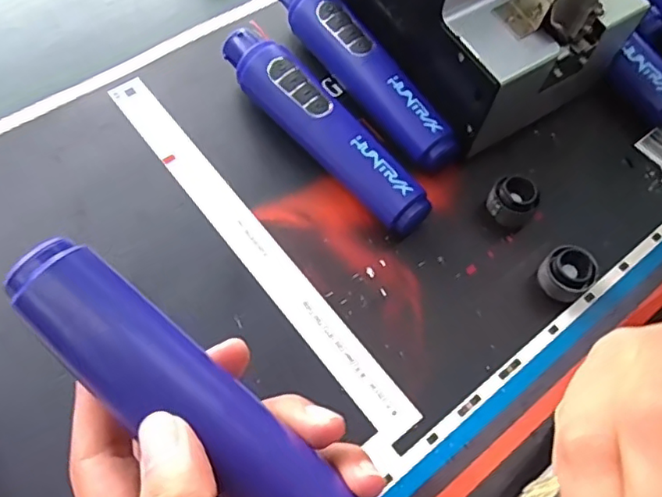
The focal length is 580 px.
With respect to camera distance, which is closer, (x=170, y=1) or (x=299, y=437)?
(x=299, y=437)

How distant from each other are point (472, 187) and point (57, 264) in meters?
0.263

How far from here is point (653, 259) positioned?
1.193 ft

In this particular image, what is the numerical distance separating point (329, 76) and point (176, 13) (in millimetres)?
142

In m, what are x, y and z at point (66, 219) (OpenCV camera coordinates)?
(-0.161, -0.018, 0.354)

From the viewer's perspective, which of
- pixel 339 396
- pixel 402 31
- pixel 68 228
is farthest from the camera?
pixel 402 31

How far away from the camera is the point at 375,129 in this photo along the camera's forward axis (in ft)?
1.286

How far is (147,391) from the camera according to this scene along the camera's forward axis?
19.0cm

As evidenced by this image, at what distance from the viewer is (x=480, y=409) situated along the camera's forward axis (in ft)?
1.035

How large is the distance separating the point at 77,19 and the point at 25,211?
0.572 ft

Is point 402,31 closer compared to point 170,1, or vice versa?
point 402,31

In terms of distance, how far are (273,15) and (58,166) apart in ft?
0.603

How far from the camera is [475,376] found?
0.326 m

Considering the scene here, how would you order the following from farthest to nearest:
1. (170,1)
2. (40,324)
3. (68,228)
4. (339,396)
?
(170,1) → (68,228) → (339,396) → (40,324)

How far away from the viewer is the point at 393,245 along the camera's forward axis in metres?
0.359

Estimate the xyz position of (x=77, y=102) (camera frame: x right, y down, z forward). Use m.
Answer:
(-0.171, -0.099, 0.392)

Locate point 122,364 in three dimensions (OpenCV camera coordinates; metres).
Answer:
(-0.068, 0.038, 0.190)

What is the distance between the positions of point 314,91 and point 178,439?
24.8 centimetres

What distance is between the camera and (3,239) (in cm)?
34.5

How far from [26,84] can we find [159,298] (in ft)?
0.669

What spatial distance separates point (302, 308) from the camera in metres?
0.338

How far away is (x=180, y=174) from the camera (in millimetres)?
372

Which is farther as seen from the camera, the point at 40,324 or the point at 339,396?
the point at 339,396
